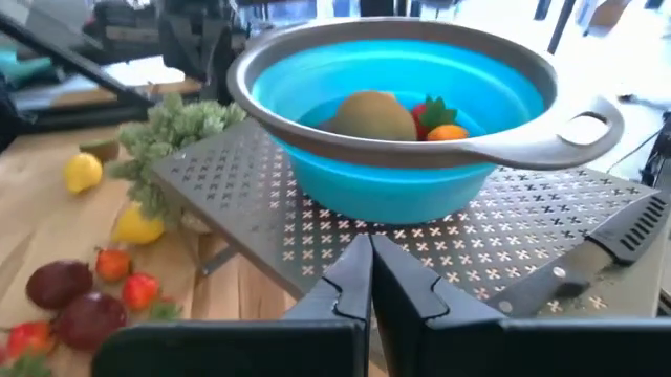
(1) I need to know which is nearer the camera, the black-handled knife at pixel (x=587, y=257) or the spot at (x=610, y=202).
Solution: The black-handled knife at pixel (x=587, y=257).
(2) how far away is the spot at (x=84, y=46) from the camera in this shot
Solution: 60.4 cm.
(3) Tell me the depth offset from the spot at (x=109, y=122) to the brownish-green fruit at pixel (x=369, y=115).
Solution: -35.2 cm.
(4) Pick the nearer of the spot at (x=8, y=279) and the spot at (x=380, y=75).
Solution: The spot at (x=380, y=75).
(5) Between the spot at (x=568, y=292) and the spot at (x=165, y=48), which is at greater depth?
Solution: The spot at (x=165, y=48).
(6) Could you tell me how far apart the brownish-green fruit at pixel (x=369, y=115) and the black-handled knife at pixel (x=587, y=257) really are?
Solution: 15.2 cm.
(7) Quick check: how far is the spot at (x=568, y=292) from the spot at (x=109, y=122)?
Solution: 68.1 cm.
